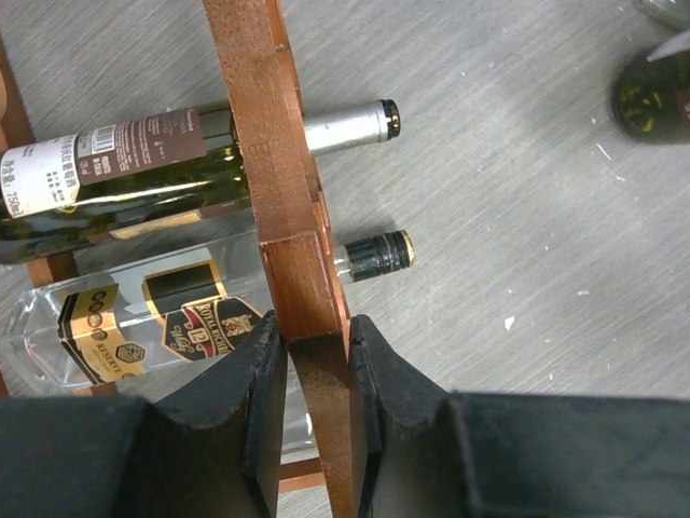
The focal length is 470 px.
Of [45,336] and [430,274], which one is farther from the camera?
[430,274]

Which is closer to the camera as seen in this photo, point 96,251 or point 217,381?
point 217,381

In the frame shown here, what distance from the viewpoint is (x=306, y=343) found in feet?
0.393

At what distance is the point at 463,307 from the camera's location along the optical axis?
391 mm

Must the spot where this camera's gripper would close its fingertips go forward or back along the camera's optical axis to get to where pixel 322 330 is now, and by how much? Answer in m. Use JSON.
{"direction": "back", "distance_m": 0.032}

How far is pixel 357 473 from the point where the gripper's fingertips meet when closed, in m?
0.050

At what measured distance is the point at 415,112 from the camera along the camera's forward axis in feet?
1.177

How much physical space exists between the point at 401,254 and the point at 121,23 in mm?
267

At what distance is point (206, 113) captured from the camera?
290 mm

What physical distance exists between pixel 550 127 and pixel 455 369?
8.22 inches

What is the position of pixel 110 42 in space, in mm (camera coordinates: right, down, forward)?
(-175, -161, 337)

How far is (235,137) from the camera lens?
0.960 ft

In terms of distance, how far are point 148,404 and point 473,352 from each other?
386 millimetres

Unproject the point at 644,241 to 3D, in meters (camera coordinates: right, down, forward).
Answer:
(0.242, -0.014, 0.387)

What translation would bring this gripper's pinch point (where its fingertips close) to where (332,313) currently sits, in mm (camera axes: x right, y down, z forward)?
(7, -5, -32)

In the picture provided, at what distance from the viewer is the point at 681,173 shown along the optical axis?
37.8cm

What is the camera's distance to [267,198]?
0.385 feet

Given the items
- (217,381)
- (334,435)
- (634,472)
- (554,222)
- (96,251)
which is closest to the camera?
(634,472)

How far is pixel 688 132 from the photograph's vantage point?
30.8cm

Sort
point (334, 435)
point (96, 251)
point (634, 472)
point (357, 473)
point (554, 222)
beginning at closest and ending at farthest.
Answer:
point (634, 472)
point (357, 473)
point (334, 435)
point (96, 251)
point (554, 222)

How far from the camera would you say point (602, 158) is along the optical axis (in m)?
0.372

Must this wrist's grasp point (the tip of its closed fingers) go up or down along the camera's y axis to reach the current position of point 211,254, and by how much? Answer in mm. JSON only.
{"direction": "up", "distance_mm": 22}

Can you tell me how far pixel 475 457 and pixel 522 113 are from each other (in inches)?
14.59

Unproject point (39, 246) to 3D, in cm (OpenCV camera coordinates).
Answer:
(-19.9, -0.8, 29.1)

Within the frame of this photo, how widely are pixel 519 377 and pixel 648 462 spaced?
15.94 inches

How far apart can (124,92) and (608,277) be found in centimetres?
41.2

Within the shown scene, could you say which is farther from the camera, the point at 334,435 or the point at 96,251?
the point at 96,251
